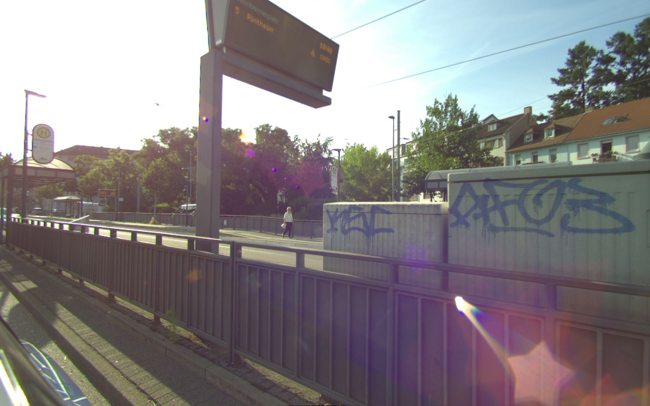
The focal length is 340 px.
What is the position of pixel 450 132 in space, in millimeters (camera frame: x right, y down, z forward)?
(16467, -8508, 42798)

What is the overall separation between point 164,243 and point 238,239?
3.52m

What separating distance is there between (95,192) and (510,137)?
180 feet

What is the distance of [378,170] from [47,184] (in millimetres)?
26187

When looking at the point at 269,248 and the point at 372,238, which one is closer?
the point at 269,248

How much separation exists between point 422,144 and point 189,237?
33.7 metres

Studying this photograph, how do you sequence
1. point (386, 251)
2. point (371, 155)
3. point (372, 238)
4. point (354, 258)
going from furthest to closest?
1. point (371, 155)
2. point (372, 238)
3. point (386, 251)
4. point (354, 258)

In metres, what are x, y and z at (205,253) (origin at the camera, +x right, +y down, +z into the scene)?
(-4.09, 1.81, 12.11)

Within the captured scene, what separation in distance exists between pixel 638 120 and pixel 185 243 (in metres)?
44.6

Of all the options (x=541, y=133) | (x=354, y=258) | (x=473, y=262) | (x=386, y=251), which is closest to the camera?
(x=473, y=262)

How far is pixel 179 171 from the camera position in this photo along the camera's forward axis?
1730 inches

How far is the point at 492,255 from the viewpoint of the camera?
1136cm

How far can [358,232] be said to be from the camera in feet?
52.9

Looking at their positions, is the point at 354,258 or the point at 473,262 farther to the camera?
the point at 354,258

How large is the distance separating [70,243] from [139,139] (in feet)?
151

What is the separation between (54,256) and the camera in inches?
262

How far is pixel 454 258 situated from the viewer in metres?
10.3

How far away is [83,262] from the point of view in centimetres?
558

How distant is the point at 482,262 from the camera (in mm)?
9747

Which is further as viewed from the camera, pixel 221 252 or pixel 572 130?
pixel 572 130

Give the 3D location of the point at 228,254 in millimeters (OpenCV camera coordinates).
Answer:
(-3204, 1794, 11810)

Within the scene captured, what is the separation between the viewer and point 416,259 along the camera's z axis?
11.0m

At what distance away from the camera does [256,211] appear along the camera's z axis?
1586 inches
